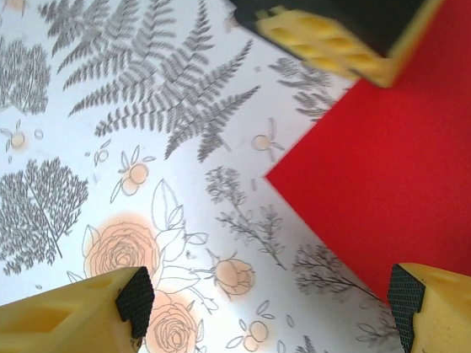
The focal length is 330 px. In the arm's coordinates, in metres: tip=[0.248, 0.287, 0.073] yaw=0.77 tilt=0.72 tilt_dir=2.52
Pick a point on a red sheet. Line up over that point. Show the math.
Red sheet: pixel (414, 172)
Where the gripper would land: (289, 267)
Offset right in the picture: about 0.059 m
Offset up in the picture: about 0.041 m
Picture right, in the arm's axes = (cos(yaw), sin(yaw)) = (cos(0.77), sin(0.77)) = (0.718, 0.696)
Picture up, in the arm's axes = (-sin(yaw), cos(yaw)) = (-0.696, 0.718)
Move = offset right * picture right + offset up * picture up = 0.059 * (0.718, 0.696) + 0.041 * (-0.696, 0.718) = (0.014, 0.071) m
Target = tip + move = (0.248, 0.287) + (0.014, 0.071) = (0.262, 0.358) m
Distance to move = sqrt(0.014^2 + 0.071^2) = 0.072 m
Lined up to begin with (within 0.02 m)? 0.072 >= 0.02, so no
